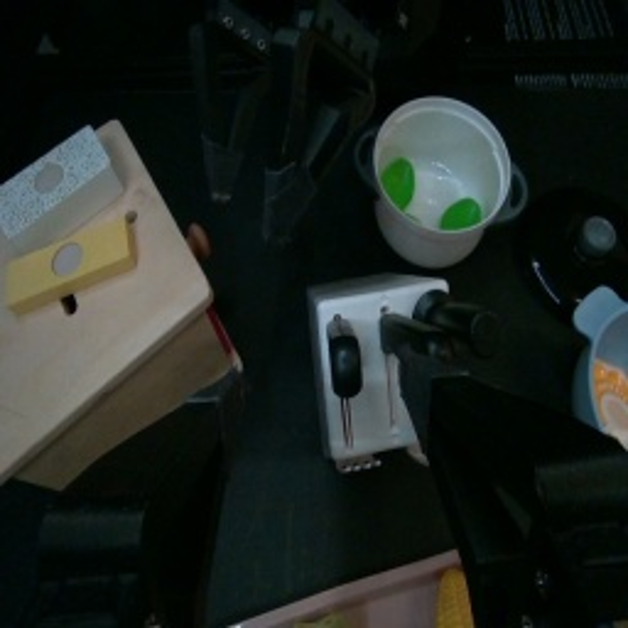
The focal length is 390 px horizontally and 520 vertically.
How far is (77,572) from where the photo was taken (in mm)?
69

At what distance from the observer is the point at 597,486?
0.072m

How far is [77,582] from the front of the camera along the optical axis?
6.9 cm

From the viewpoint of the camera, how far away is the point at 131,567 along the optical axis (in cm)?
6.9

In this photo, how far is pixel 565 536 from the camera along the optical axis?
0.233 ft

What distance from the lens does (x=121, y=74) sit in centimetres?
44.5
